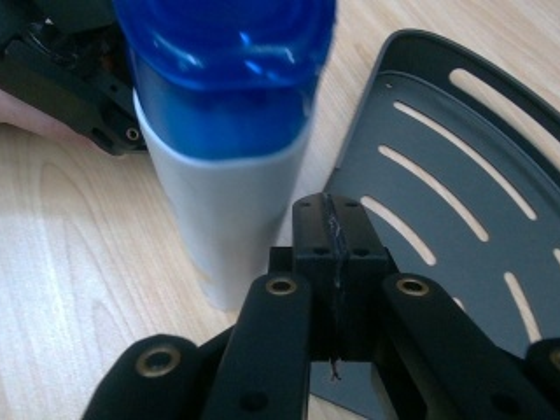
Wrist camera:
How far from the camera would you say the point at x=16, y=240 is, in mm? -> 198 millimetres.
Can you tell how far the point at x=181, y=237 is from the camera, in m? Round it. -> 0.21 metres.
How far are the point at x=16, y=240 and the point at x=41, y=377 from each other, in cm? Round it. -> 7 centimetres.
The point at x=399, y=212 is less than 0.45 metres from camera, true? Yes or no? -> Yes.
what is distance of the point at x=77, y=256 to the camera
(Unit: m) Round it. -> 0.20 metres.
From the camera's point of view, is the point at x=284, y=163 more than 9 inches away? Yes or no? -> No.
